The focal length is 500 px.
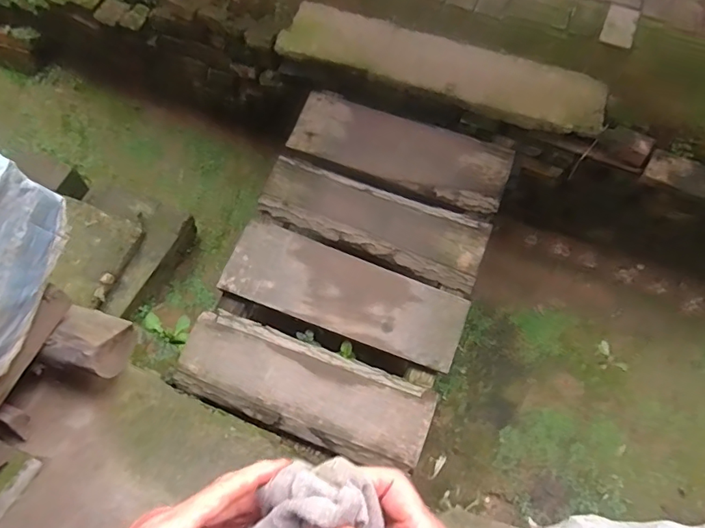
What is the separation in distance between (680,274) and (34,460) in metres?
2.177

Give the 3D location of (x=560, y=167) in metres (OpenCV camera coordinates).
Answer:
(0.721, -0.334, 1.732)

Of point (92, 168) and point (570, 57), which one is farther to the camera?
point (92, 168)

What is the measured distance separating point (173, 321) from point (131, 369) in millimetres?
232

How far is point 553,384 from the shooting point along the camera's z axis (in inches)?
66.24

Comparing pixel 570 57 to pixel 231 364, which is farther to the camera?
pixel 570 57

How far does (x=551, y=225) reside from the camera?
200.6cm

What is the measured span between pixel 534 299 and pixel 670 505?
769mm

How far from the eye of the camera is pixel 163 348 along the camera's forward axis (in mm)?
1539

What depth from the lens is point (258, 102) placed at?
6.485 feet

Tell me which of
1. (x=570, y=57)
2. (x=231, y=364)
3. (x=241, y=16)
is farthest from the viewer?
(x=241, y=16)

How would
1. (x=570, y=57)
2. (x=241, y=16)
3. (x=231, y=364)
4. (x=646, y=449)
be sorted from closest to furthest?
(x=231, y=364) → (x=646, y=449) → (x=570, y=57) → (x=241, y=16)

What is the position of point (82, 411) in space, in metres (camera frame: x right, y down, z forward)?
(-0.712, 0.390, 1.306)

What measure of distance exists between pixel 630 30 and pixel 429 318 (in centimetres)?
137.9

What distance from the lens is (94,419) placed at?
1.302m

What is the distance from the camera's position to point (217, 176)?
208.0 centimetres

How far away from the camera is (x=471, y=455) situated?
5.017 feet

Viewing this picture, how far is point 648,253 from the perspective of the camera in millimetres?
1893

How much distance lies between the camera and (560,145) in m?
1.702

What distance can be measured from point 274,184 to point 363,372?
26.67 inches

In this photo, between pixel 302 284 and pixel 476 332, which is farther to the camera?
pixel 476 332

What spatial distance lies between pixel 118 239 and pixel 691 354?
2.030 m

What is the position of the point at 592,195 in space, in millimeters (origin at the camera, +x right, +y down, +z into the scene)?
(895, -257, 1858)
